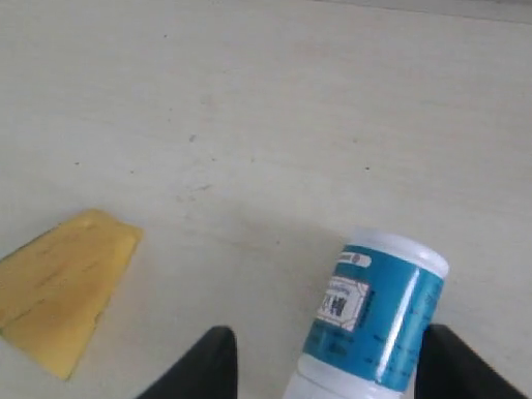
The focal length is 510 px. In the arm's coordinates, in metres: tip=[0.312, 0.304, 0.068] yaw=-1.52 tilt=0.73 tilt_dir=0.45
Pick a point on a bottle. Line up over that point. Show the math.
Bottle: at (377, 321)
Where the gripper would land: (359, 364)
Error right in the picture ≈ 0.006 m
Error up in the picture ≈ 0.013 m
Picture right, in the arm's axes = (cos(yaw), sin(yaw)) = (cos(-1.52), sin(-1.52)) = (0.051, -0.999)
Picture up, in the arm's axes = (-sin(yaw), cos(yaw)) = (0.999, 0.051)
Move = error right × picture right + error up × picture up = 0.006 × (0.051, -0.999) + 0.013 × (0.999, 0.051) = (0.013, -0.005) m
Target = tip + move = (0.312, 0.304) + (0.013, -0.005) = (0.325, 0.299) m
Distance to move = √(0.013² + (-0.005)²) = 0.014 m
Lined up already (within 0.02 m)? 0.014 < 0.02, so yes
